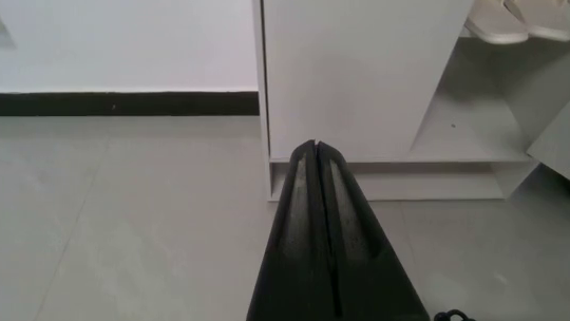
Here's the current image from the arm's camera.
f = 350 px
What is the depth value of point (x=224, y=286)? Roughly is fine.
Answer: Somewhere near 533 millimeters.
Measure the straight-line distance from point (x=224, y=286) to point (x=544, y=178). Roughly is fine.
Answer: About 638 millimeters, straight-line.
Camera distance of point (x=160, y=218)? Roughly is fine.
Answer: Roughly 605 millimeters from the viewpoint.
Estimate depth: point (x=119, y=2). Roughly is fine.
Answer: Depth: 580 millimeters.
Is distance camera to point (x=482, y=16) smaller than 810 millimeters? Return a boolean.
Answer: True
